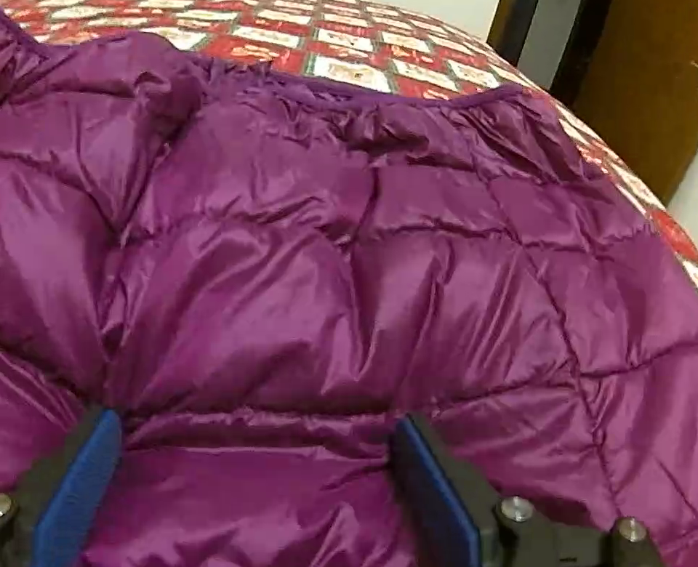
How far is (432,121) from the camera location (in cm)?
21.4

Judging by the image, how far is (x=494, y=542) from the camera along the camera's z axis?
0.07 metres

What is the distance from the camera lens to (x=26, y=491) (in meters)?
0.06

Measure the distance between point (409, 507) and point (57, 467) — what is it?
79mm

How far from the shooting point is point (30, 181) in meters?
0.11

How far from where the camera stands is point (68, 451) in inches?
2.82

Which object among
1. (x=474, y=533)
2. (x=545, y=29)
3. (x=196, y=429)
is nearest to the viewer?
(x=474, y=533)

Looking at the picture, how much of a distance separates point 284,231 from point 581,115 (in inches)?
113.71

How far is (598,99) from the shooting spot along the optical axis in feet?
7.21

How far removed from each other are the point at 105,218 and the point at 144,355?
4.8cm

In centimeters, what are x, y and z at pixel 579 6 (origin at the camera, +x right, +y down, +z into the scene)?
(227.3, -248.2, 311.3)

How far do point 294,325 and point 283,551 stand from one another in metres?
0.06

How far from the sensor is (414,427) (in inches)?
4.07

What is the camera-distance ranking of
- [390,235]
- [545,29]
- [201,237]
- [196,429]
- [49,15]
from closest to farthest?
[196,429]
[201,237]
[390,235]
[49,15]
[545,29]

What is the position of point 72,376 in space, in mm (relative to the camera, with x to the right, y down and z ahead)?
(-71, 24, 98)

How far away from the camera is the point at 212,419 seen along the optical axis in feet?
0.34

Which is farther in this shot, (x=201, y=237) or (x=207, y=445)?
(x=201, y=237)

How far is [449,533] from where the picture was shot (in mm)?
75

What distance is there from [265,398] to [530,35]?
4.30 m

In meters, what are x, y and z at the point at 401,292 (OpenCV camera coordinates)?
(0.016, 0.003, 0.133)

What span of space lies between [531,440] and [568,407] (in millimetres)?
19

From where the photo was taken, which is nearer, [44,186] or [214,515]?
[214,515]

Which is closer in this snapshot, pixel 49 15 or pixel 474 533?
pixel 474 533
